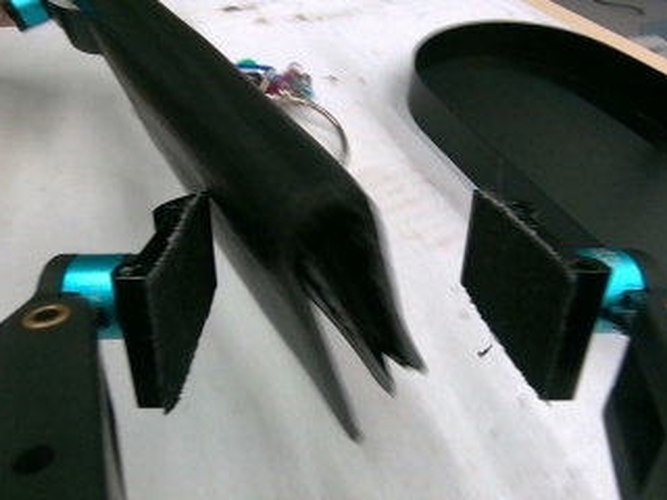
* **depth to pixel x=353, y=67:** 363 millimeters
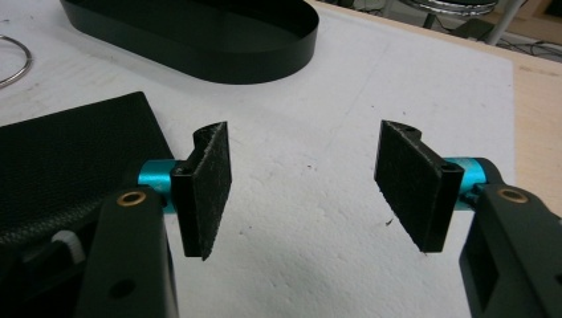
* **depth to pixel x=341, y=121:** 223 millimeters
